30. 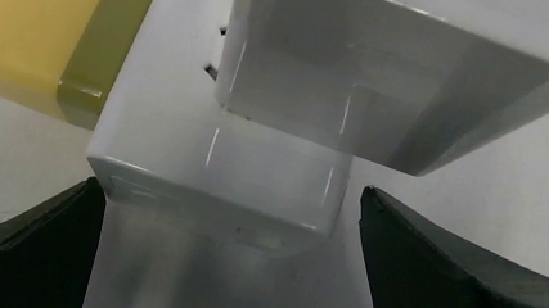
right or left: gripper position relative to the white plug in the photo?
Left

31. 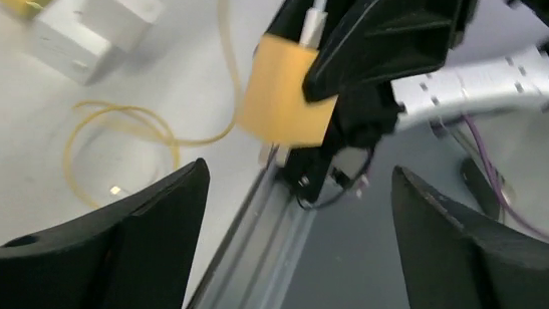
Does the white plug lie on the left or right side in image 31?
Left

